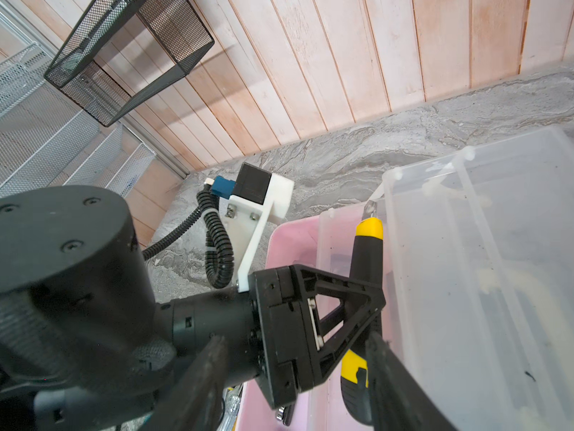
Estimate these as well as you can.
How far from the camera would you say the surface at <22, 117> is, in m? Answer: ~0.563m
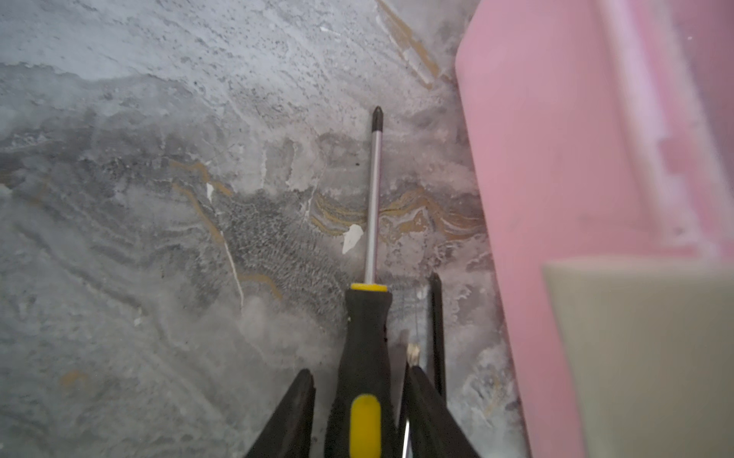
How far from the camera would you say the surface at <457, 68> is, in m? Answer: ~0.120m
